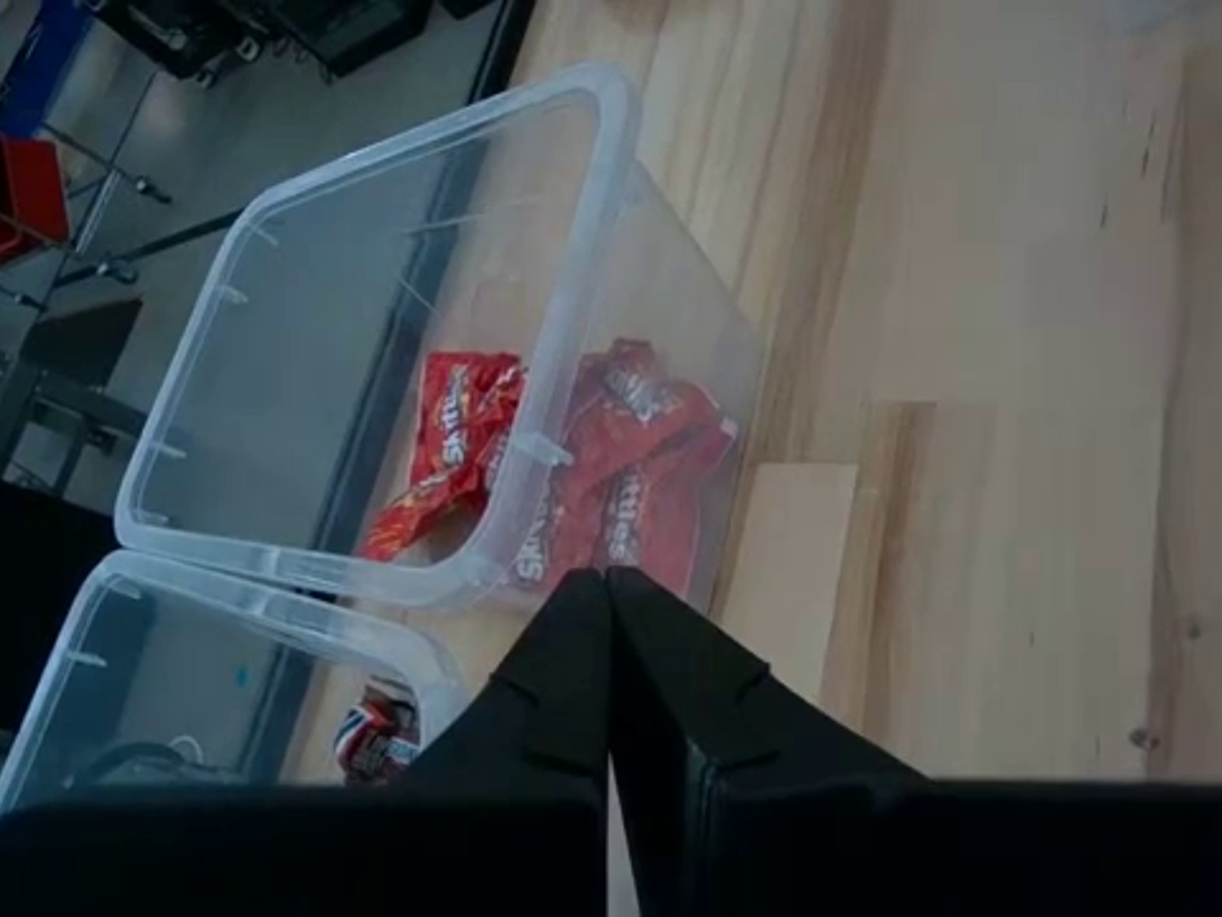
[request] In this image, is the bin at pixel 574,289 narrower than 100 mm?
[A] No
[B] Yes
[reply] [A]
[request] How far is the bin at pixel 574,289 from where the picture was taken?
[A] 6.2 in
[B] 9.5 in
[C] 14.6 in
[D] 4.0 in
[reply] [B]
